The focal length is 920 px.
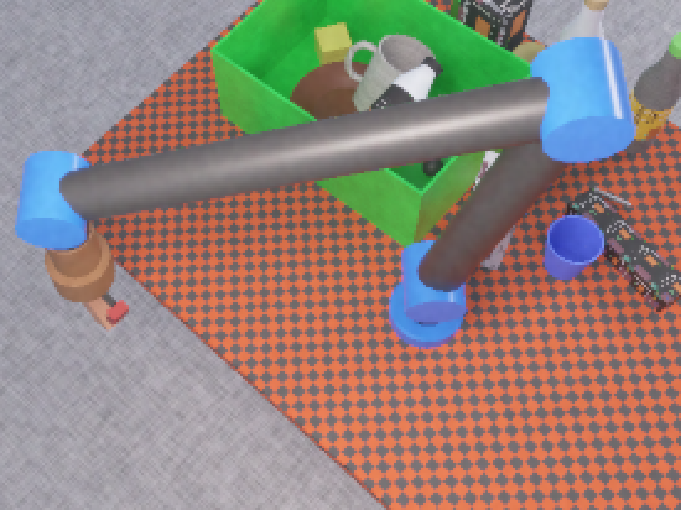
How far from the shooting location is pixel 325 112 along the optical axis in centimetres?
147.0

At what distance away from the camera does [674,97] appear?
132.5 cm

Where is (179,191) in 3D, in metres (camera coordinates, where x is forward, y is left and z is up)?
(0.938, 0.166, 0.066)

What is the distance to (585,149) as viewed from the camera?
33.85 inches

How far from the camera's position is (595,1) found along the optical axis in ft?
4.207

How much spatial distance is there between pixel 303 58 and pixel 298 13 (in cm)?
8.2

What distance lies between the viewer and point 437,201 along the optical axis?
1311mm

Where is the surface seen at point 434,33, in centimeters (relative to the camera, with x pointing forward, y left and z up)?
(139.4, -13.8, 33.1)

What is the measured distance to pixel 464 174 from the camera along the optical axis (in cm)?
134.2

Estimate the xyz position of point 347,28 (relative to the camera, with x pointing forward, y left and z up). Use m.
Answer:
(1.538, -0.011, 0.378)

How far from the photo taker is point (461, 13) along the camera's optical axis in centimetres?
139.2

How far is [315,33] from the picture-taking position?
1487 mm

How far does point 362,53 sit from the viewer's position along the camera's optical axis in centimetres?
152.5

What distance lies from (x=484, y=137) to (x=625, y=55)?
1.634m
